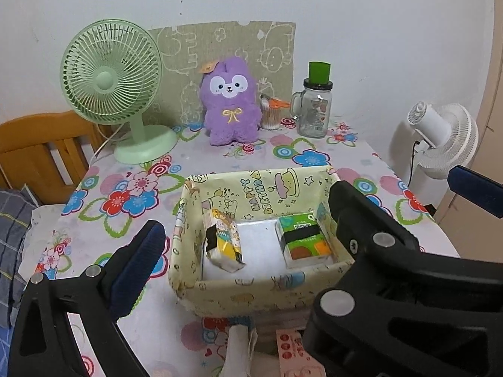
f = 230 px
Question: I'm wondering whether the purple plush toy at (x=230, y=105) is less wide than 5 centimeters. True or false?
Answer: false

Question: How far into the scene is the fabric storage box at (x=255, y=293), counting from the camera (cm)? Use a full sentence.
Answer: In this image, the depth of the fabric storage box at (x=255, y=293) is roughly 16.6 centimeters.

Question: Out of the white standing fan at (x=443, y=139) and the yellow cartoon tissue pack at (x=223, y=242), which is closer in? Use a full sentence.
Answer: In this photo, of the white standing fan at (x=443, y=139) and the yellow cartoon tissue pack at (x=223, y=242), the one closer to the camera is the yellow cartoon tissue pack.

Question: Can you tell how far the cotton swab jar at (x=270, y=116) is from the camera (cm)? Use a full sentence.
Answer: The cotton swab jar at (x=270, y=116) has a depth from the camera of 58.4 centimeters.

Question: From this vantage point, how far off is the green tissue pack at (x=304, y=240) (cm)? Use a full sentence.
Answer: Relative to the camera, the green tissue pack at (x=304, y=240) sits at a depth of 27.2 centimeters.

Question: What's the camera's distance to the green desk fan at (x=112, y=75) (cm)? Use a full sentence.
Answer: Seen from the camera, the green desk fan at (x=112, y=75) lies at a depth of 32.9 centimeters.

